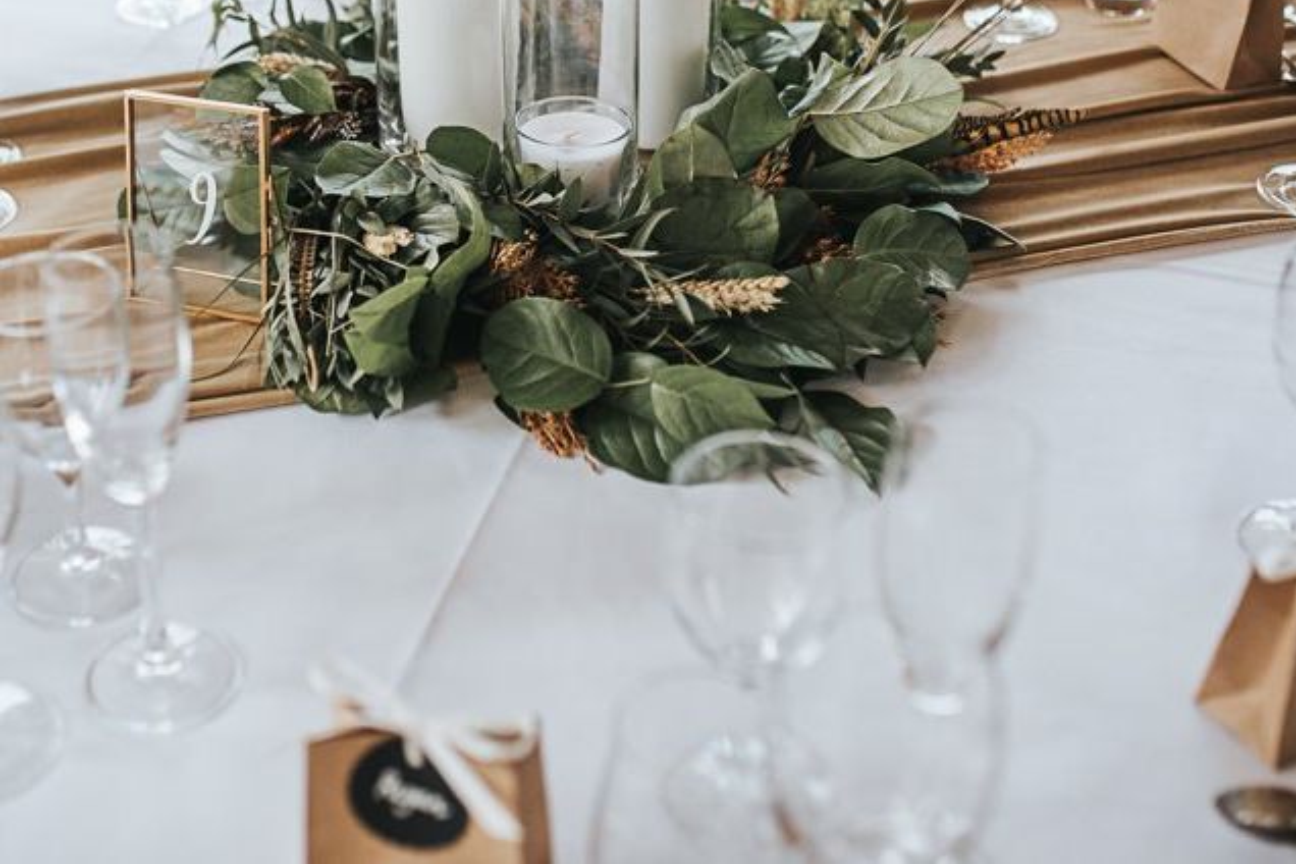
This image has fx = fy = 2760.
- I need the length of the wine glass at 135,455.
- close to 0.22 metres
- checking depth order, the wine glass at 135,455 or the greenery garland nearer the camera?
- The wine glass is in front.
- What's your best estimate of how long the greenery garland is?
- Best guess, 0.38 metres.
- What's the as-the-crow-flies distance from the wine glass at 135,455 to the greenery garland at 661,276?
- Best guess: 0.31 metres.
